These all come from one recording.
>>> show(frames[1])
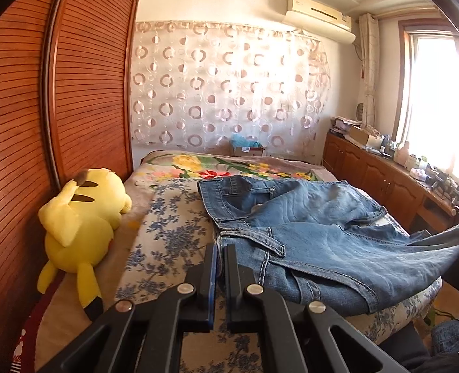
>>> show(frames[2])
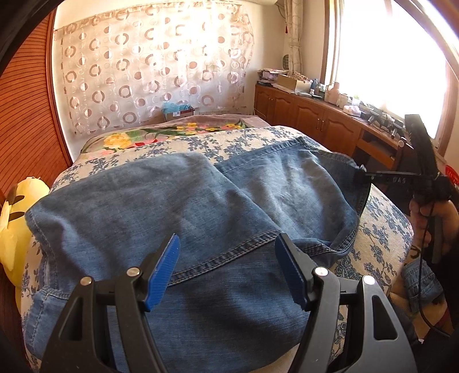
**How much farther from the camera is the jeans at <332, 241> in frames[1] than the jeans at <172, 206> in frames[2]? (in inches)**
4.9 in

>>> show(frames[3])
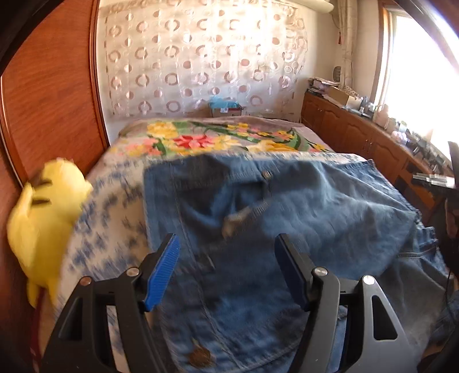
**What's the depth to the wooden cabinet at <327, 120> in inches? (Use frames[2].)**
48.5 in

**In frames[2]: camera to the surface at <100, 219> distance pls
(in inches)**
6.3 in

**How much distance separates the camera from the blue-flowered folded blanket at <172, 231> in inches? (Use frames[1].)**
13.7 in

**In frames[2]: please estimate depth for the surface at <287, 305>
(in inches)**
4.4 in

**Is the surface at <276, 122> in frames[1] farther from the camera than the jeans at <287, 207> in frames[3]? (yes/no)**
Yes

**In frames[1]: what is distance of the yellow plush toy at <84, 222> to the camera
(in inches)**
17.8 in

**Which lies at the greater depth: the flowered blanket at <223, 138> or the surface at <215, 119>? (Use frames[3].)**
The surface at <215, 119>

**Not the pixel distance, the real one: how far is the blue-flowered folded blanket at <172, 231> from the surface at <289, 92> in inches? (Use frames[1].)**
84.0 in

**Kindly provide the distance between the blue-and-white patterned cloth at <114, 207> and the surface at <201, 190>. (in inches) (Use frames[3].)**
5.4 in

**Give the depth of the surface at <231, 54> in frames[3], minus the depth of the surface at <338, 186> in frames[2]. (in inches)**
46.9 in

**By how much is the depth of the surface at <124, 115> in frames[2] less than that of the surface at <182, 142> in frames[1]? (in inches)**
22.0 in

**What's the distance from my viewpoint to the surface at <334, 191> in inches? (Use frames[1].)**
19.7 in

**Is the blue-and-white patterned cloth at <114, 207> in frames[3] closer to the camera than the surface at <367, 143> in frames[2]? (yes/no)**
Yes

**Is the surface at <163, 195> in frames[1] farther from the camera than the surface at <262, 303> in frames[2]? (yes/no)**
Yes

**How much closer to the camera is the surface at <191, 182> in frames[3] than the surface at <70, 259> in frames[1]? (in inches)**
7.0 in

